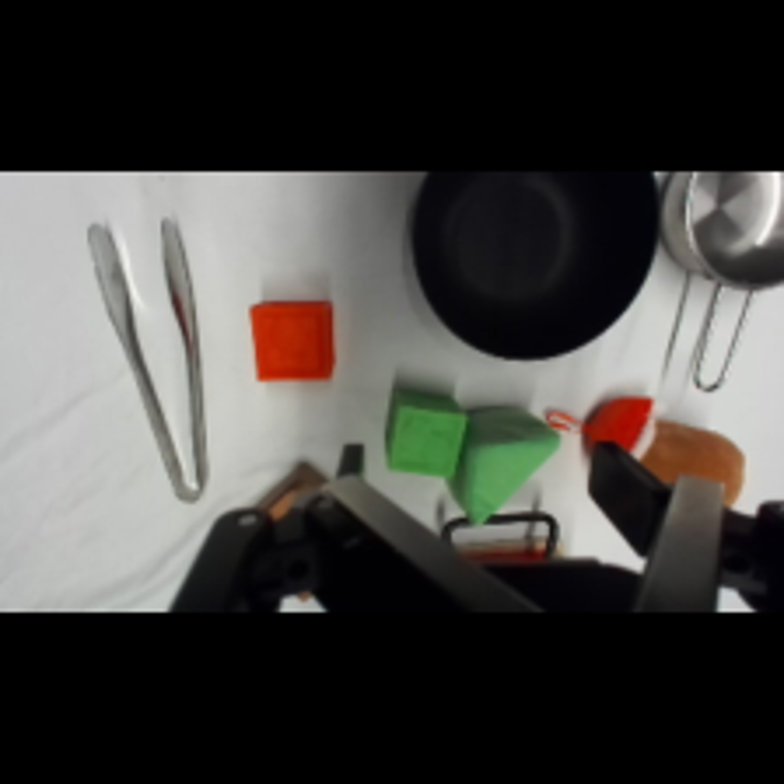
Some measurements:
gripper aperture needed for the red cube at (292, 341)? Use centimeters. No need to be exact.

6 centimeters

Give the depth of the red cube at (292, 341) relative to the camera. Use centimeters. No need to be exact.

32 centimeters

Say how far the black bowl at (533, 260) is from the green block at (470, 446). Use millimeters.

168 millimeters

